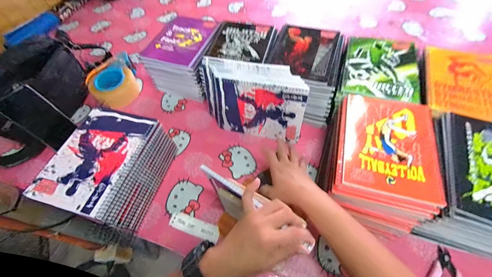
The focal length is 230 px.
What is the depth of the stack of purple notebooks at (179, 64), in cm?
65.4
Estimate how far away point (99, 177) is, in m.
0.399
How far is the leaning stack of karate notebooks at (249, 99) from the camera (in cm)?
53.6
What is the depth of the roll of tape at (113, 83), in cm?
66.3
